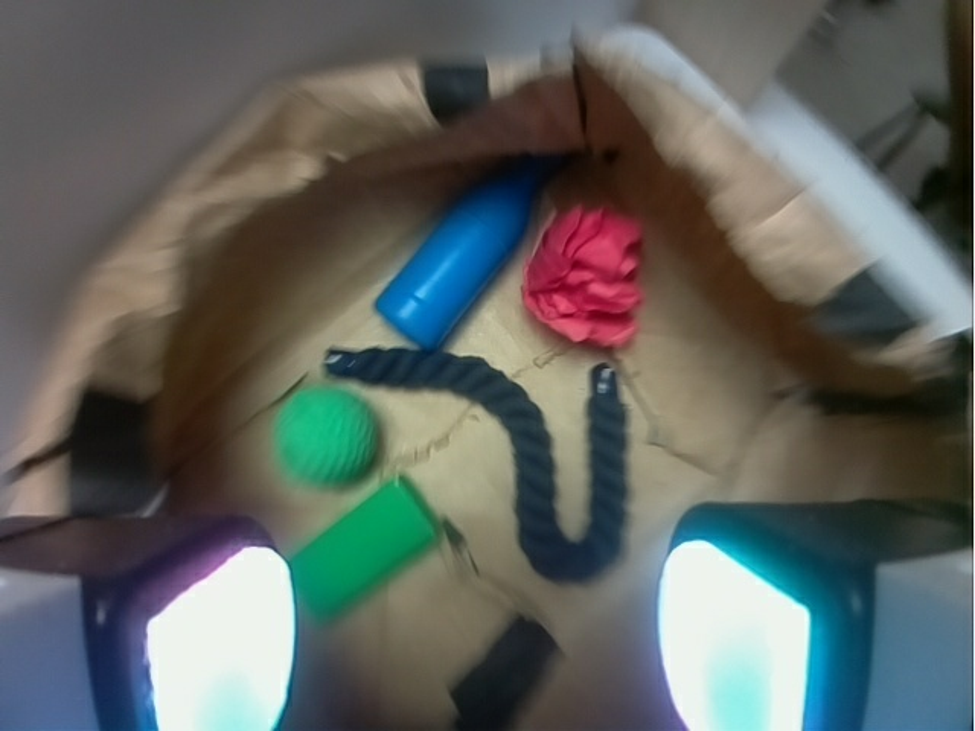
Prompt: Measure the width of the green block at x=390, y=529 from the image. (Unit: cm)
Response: 3.1 cm

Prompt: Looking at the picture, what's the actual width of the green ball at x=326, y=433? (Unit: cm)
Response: 3.8 cm

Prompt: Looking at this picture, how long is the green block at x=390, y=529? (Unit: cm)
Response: 6.2 cm

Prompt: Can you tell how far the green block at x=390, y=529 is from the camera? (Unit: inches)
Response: 7.8 in

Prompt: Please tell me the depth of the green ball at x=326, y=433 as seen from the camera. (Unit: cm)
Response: 18.8 cm

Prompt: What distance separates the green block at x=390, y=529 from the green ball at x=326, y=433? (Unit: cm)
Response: 4.6 cm

